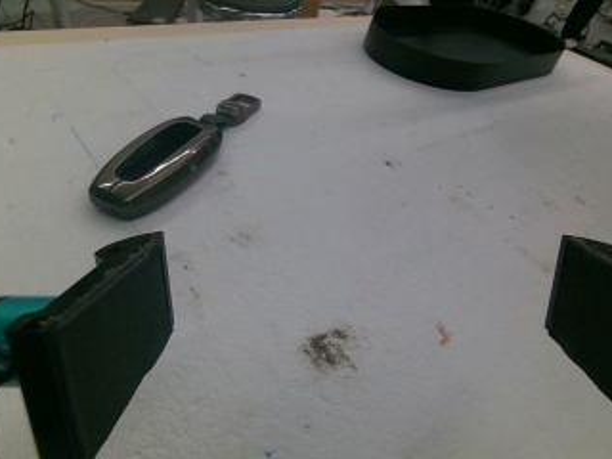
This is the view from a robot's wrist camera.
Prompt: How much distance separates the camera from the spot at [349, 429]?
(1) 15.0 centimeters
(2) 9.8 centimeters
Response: (1) 15.0 centimeters

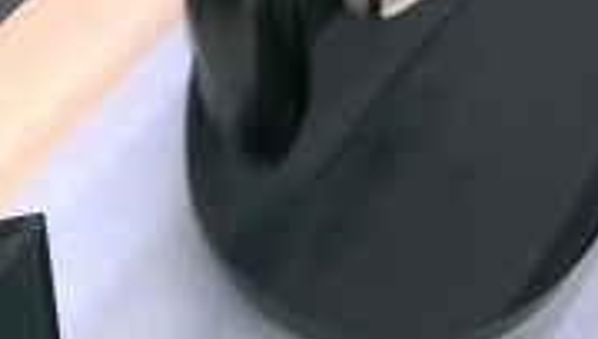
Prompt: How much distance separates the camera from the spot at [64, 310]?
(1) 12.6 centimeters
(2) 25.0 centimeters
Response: (2) 25.0 centimeters

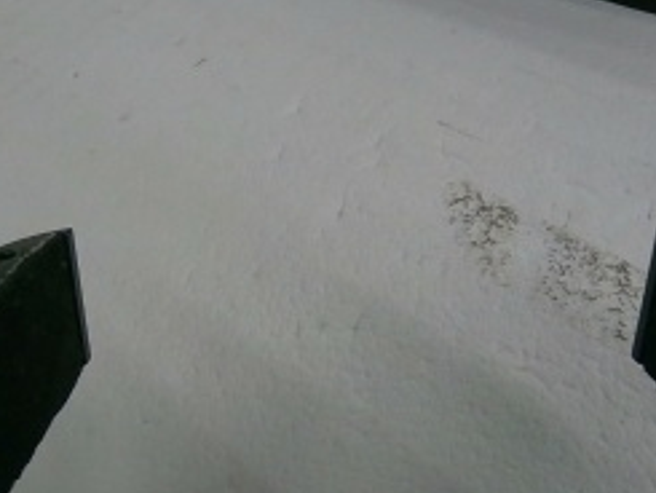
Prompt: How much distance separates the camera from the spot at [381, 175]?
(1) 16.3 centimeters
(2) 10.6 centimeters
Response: (1) 16.3 centimeters

